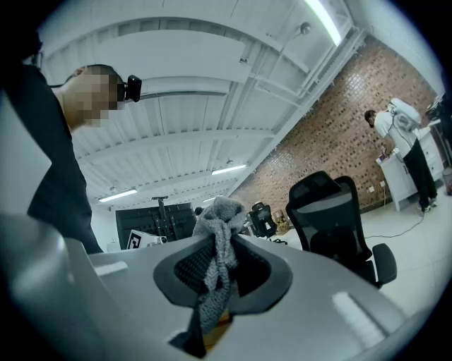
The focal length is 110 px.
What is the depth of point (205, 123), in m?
1.92
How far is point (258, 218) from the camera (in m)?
2.36
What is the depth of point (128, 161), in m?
1.85
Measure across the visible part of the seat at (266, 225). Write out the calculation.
Real span: about 53.1 cm
Endpoints: (254, 232), (274, 222)
Span in the image = sqrt((274 - 254)^2 + (232 - 222)^2) = 22 px
